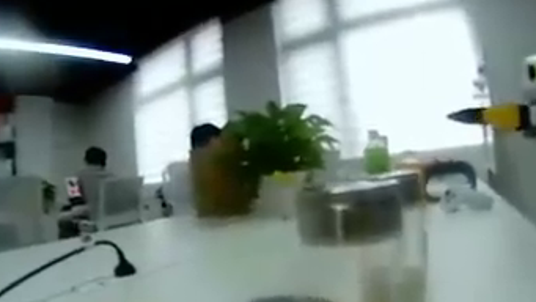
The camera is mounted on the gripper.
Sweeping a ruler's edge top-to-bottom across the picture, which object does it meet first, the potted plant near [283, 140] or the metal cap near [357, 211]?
the potted plant

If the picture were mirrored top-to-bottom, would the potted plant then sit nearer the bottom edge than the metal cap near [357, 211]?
yes

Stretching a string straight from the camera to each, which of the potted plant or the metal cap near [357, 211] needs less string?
the metal cap

